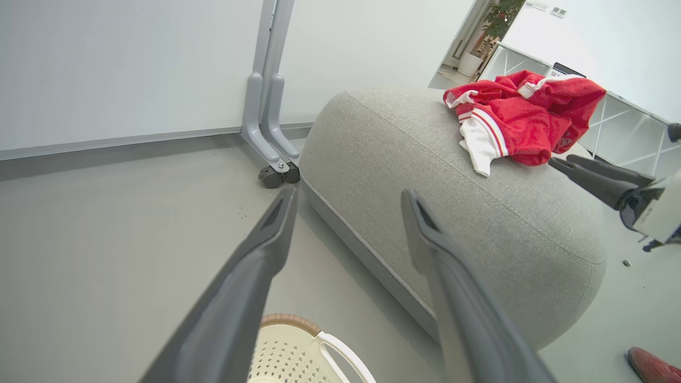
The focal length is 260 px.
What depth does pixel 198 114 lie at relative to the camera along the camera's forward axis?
626 millimetres

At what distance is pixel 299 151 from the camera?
805 mm

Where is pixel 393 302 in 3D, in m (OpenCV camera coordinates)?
(0.114, 0.253, 0.556)

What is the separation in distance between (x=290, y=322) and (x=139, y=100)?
0.532 m

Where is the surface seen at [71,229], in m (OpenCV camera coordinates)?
(-0.473, 0.079, 0.435)

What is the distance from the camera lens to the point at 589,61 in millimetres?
2736

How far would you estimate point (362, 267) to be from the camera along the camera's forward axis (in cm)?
59.9

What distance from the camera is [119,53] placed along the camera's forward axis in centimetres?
45.1

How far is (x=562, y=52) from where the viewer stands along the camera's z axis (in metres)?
2.894

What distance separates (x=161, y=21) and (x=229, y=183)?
36.0cm

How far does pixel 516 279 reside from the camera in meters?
0.342

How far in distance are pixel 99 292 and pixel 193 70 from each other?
17.89 inches

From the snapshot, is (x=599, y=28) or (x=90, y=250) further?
(x=599, y=28)

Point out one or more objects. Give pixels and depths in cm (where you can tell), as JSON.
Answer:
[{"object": "red shoe", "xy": [655, 365]}, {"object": "clothing", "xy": [521, 119], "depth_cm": 39.6}, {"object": "seat", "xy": [451, 213], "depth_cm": 38.2}]

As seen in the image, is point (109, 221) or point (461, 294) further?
point (109, 221)

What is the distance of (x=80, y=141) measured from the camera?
19.26 inches

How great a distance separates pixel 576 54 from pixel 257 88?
378.0 centimetres

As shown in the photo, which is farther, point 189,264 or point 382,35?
point 382,35
